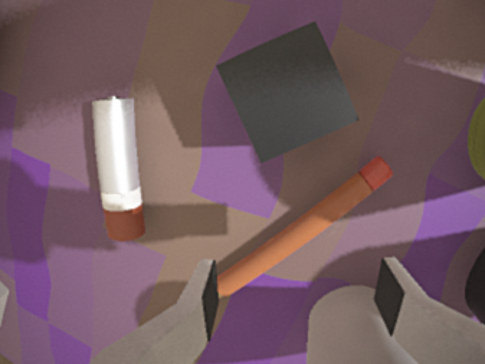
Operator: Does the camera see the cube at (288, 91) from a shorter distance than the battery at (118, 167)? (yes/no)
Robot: Yes.
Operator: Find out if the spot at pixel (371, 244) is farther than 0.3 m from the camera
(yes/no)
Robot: No.
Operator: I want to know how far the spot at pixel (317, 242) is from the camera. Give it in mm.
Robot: 159 mm.
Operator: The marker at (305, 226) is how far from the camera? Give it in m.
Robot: 0.145 m.
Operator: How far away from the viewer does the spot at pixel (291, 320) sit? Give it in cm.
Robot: 17.6 cm.
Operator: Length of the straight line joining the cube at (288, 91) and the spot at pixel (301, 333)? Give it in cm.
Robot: 14.9 cm.
